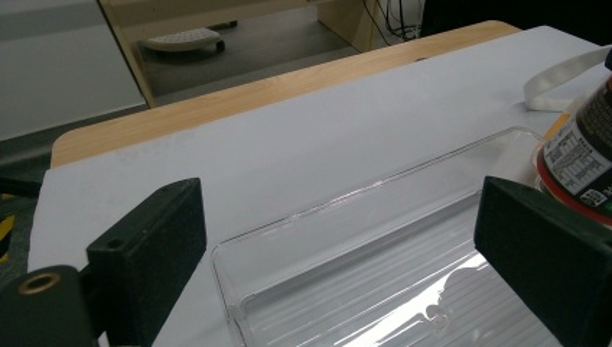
Measured from the camera, is pixel (344, 207) farther than the red-rimmed container at (580, 155)? -> Yes.
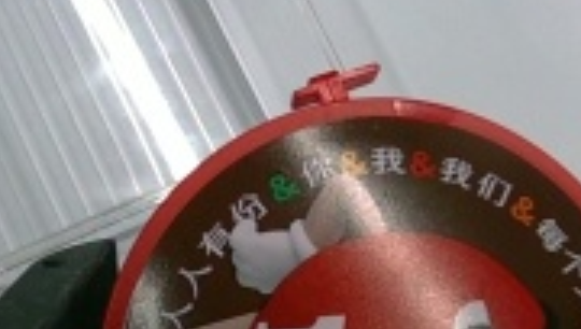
Measured from the camera, is pixel (440, 172) farther than pixel (33, 66)? -> No.
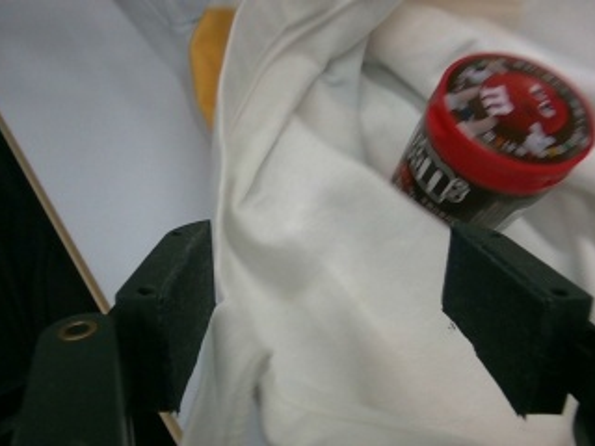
Measured from the camera, is pixel (118, 38) farther than the can at (497, 140)? -> Yes.
